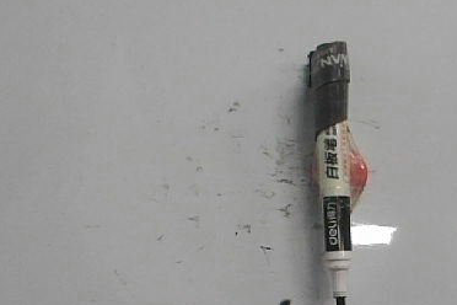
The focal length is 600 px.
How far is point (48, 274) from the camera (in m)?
0.33
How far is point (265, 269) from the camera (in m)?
0.33
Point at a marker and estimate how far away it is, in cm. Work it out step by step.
Pixel: (329, 68)
Edge pixels: (329, 43), (333, 297)
Apparent size = sqrt((333 - 329)^2 + (297 - 43)^2) = 254 px
True size ≈ 13.0 cm
Depth = focal length * true size / apparent size = 600 * 13.0 / 254 = 30.7 cm
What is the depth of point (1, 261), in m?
0.33
